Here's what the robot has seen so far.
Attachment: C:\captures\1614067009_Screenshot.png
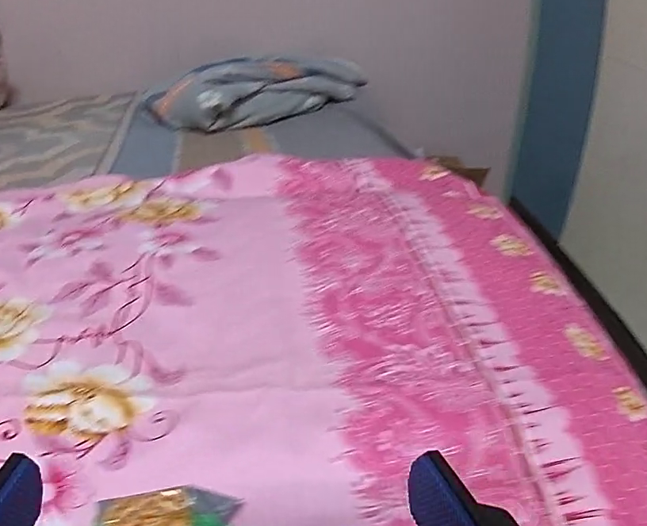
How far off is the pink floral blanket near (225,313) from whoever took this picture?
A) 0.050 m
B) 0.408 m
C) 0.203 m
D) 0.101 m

B

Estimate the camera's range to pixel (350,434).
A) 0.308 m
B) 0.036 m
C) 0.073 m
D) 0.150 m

A

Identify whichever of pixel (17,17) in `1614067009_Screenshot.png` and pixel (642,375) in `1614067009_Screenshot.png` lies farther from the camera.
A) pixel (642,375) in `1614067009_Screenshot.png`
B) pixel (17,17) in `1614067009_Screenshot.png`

B

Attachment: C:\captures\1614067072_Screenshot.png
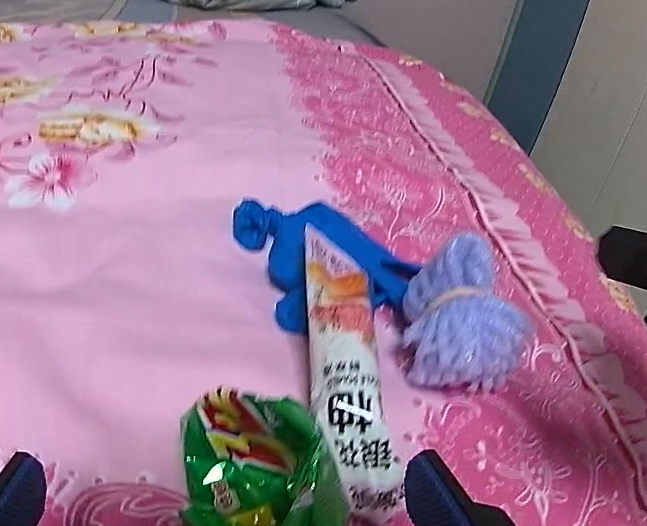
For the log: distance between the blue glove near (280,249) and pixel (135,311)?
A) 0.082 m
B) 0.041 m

A

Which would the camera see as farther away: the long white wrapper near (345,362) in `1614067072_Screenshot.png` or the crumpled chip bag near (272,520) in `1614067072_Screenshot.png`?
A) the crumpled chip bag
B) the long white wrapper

B

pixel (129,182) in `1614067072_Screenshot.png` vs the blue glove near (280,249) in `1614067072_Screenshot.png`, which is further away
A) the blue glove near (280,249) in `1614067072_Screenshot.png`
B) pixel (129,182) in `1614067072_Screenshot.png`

B

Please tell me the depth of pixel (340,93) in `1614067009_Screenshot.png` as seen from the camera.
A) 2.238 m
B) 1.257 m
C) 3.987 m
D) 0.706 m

B

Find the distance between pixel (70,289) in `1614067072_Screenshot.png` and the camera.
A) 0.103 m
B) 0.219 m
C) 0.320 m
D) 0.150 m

B

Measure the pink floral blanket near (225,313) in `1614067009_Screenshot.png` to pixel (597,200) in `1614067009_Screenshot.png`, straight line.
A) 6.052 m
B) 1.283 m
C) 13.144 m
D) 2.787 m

B

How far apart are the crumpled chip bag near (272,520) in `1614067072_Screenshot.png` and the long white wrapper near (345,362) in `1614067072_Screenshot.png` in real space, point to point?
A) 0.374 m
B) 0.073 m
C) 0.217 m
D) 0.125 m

B

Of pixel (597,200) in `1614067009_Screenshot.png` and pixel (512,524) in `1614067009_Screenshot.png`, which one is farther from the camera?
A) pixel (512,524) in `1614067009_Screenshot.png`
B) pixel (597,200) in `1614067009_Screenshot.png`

B

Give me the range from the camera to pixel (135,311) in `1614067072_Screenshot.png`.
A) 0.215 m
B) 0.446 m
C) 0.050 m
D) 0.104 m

A

